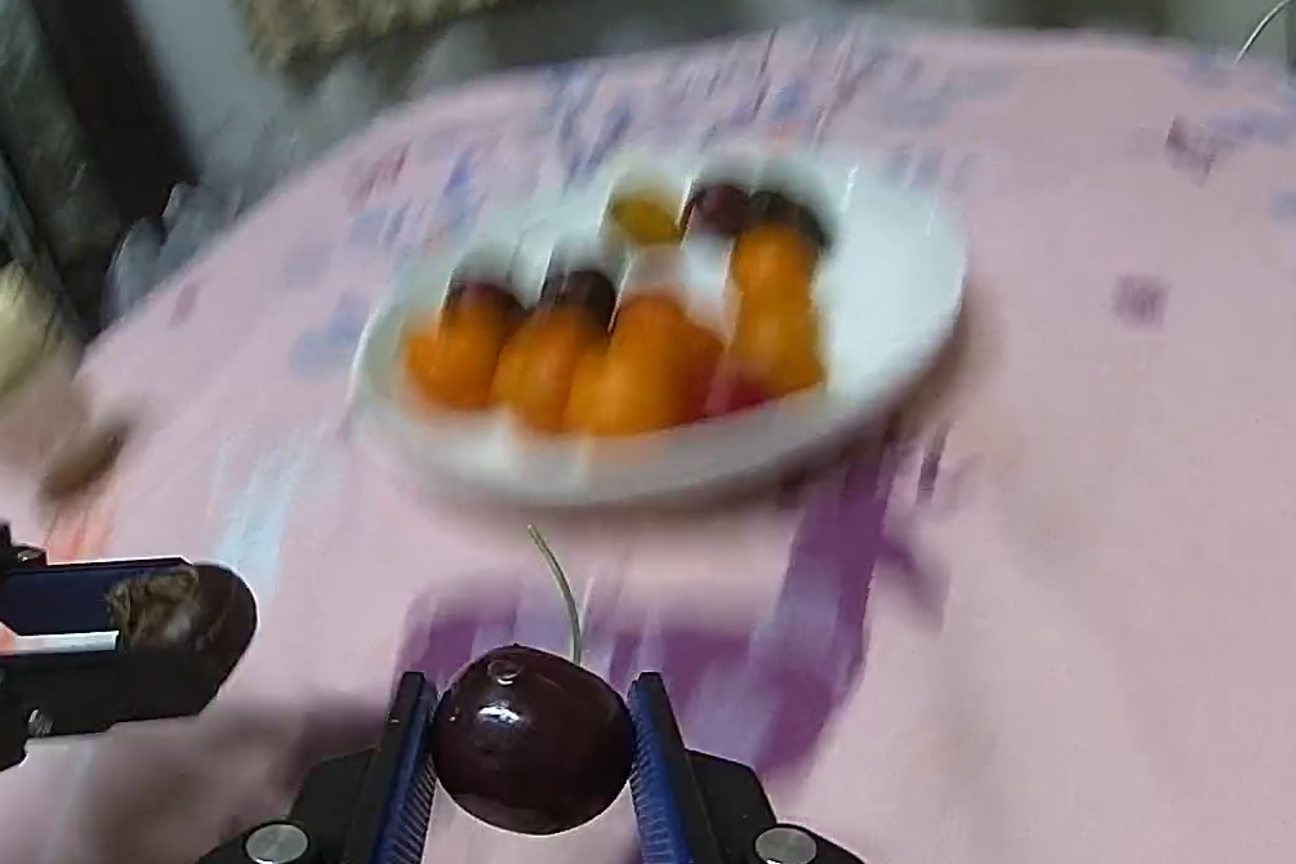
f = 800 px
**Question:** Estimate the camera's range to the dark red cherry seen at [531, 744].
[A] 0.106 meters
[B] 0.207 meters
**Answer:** [A] 0.106 meters

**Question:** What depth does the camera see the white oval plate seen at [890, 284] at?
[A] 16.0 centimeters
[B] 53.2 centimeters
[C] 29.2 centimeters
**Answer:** [C] 29.2 centimeters

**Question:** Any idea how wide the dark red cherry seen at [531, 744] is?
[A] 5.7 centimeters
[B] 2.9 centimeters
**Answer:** [B] 2.9 centimeters

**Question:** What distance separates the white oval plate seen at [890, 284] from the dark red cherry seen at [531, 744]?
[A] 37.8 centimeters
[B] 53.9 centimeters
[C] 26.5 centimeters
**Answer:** [C] 26.5 centimeters

